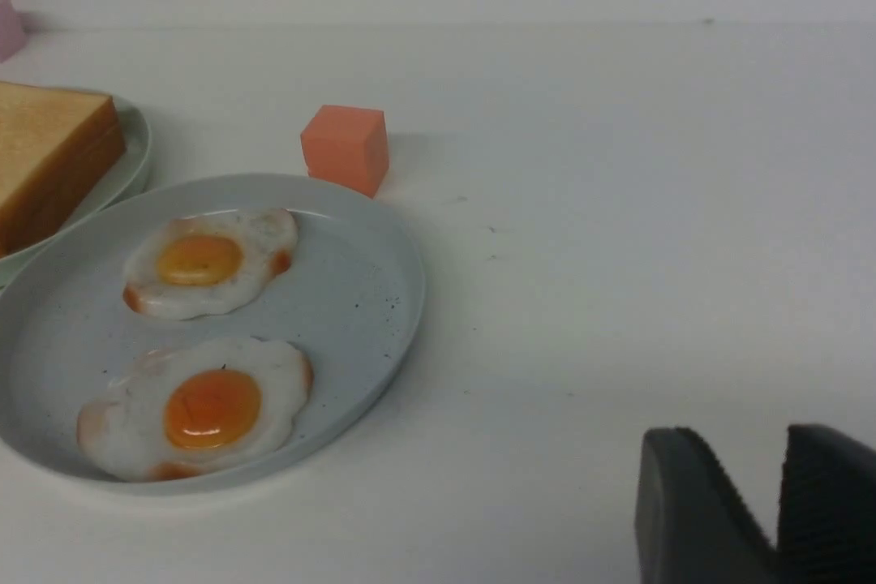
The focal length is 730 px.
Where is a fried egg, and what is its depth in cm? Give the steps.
Location: (195, 414)
Edge pixels: (77, 432), (310, 386)
Size in the image = sqrt((310 - 77)^2 + (432 - 386)^2) = 237 px
True size ≈ 9.0 cm
Distance = focal length * true size / size in the image = 730 * 9.0 / 237 = 27.7 cm
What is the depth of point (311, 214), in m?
0.378
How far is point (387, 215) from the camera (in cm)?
35.8
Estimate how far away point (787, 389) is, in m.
0.290
